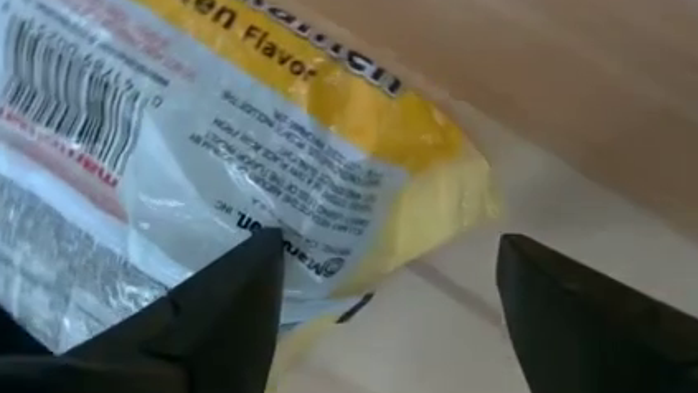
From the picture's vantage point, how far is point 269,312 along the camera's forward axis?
95 mm

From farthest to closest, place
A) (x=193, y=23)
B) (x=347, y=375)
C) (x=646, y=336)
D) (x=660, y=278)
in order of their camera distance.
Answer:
(x=347, y=375) → (x=660, y=278) → (x=193, y=23) → (x=646, y=336)

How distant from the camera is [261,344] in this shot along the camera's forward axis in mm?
89

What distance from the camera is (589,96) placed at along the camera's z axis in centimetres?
9.9

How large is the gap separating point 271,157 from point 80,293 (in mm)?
58

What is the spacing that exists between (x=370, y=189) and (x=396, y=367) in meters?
0.074

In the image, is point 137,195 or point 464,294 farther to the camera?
point 464,294

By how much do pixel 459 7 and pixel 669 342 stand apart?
0.217 feet

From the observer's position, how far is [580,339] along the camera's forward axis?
0.251 ft

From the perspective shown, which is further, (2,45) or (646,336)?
(2,45)

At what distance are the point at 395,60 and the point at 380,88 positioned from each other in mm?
25

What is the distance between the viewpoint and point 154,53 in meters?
0.088

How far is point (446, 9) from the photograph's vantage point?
10.1 cm

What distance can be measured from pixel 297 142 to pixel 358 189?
0.041 feet

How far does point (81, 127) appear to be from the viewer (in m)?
0.096

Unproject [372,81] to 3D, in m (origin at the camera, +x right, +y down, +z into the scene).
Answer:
(0.004, -0.019, 0.087)

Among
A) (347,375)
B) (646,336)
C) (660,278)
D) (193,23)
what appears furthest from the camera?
(347,375)

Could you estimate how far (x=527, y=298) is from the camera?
0.091 meters

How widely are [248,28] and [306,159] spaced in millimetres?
23

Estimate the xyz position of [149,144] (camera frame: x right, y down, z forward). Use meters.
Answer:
(-0.035, -0.009, 0.092)

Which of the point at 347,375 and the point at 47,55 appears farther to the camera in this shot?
the point at 347,375

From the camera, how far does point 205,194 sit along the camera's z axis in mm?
94

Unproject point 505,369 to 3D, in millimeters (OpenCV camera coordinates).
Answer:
(38, 42, 134)
